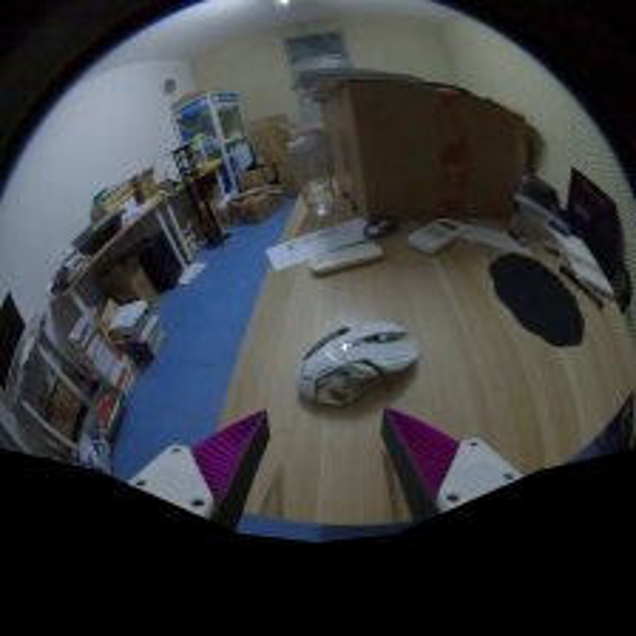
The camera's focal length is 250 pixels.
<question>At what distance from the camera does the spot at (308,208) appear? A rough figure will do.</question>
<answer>0.6 m</answer>
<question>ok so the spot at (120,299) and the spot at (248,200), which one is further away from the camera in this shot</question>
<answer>The spot at (248,200)</answer>
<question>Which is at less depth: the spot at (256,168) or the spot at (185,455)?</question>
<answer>The spot at (185,455)</answer>
